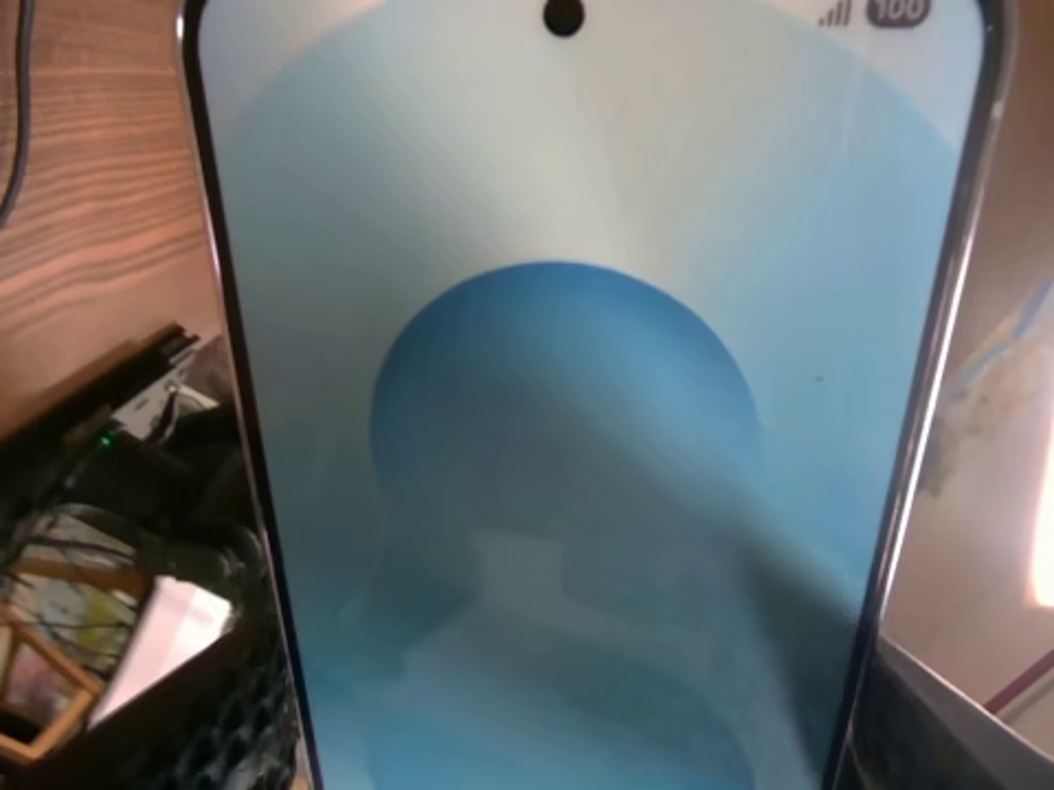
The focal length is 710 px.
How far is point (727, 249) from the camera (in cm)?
6.1
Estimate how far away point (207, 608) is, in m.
0.465
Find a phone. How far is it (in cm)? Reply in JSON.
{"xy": [593, 211], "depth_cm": 6.1}
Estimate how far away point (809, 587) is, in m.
0.074
